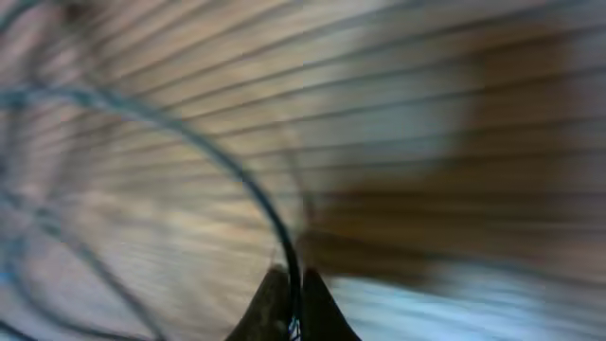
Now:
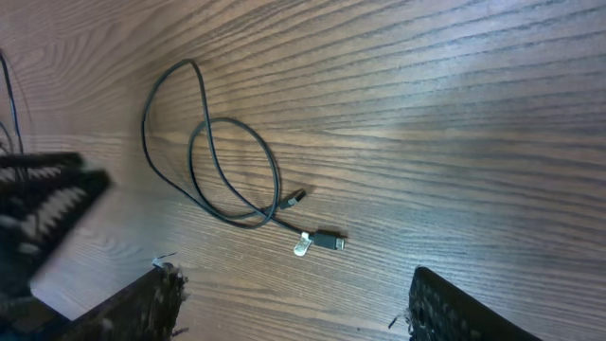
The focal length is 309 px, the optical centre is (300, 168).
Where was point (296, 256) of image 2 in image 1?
out of view
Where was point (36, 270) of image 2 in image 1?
moved
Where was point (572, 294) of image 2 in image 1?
out of view
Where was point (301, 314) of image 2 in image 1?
out of view
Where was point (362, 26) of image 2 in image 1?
out of view
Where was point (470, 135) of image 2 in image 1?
out of view
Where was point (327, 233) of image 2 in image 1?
out of view
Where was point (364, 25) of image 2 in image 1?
out of view
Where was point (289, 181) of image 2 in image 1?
out of view
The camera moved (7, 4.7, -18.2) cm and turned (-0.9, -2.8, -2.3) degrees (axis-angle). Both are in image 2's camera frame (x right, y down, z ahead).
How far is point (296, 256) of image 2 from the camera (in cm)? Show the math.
In image 1: out of view, so can't triangulate
Estimated depth ~ 28.6 cm
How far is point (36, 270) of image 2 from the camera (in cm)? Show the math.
In image 1: it moved, so can't triangulate
Estimated depth ~ 18.9 cm
